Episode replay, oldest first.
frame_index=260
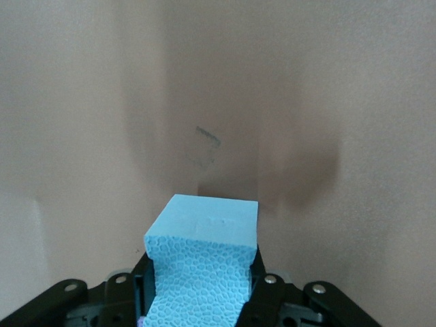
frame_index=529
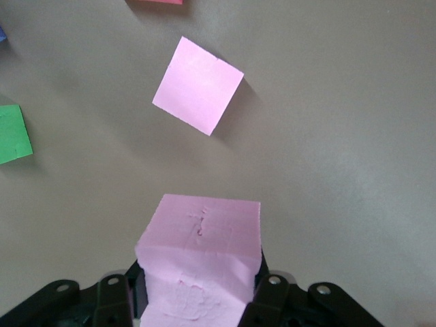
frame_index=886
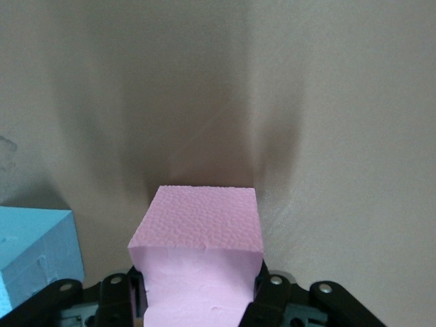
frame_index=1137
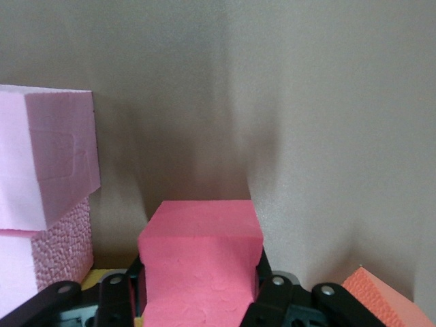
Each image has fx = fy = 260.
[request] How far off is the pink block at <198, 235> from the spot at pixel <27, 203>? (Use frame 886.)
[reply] 0.142 m.
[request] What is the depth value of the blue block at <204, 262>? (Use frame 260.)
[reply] 0.133 m.
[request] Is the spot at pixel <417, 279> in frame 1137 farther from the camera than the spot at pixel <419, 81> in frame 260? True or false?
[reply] True.
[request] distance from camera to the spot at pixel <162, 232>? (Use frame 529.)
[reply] 0.139 m.
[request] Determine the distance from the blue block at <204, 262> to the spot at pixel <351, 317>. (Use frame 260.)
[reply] 0.068 m.
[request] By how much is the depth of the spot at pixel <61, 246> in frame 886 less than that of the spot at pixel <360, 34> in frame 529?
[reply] 0.083 m.
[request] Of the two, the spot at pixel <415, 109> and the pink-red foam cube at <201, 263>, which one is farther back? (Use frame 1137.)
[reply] The spot at pixel <415, 109>.
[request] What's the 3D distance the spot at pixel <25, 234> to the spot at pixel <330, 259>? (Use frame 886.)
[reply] 0.197 m.
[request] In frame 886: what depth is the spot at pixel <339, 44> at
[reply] 0.137 m.
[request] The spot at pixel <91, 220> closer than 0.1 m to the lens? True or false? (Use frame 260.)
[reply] False.
